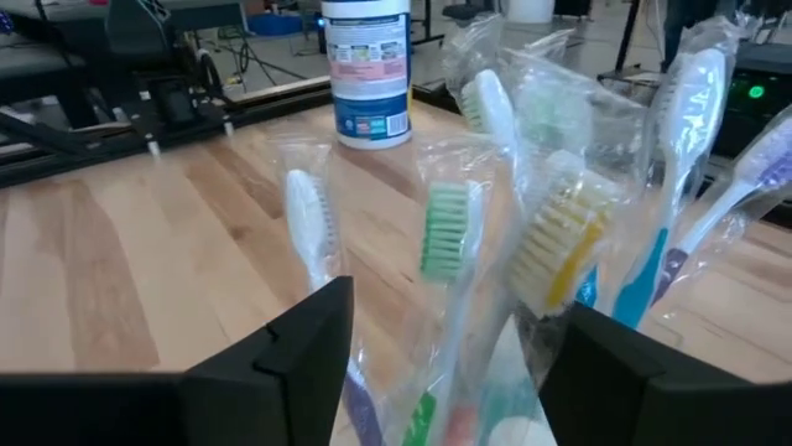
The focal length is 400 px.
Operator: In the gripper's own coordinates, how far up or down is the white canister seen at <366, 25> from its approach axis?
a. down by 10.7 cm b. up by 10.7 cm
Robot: b.
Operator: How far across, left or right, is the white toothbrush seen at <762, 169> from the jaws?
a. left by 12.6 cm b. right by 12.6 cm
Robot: b.
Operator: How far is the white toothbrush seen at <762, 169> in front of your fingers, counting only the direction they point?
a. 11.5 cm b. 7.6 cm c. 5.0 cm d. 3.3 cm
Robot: c.
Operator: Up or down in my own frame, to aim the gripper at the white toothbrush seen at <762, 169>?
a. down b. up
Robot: b.
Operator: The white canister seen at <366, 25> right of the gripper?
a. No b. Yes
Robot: a.
